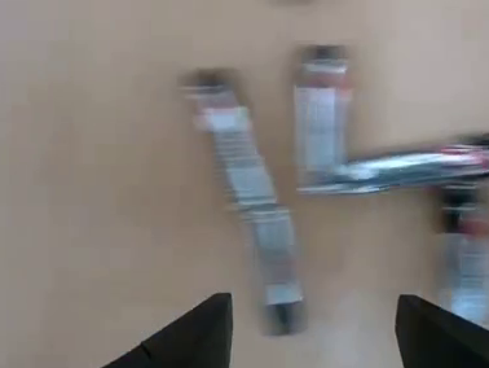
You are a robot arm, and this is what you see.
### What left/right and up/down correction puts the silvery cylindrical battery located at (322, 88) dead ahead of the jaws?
Move 0.3 centimetres to the right and 5.2 centimetres up to align with the silvery cylindrical battery located at (322, 88).

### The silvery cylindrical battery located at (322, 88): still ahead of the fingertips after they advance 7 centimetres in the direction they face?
No

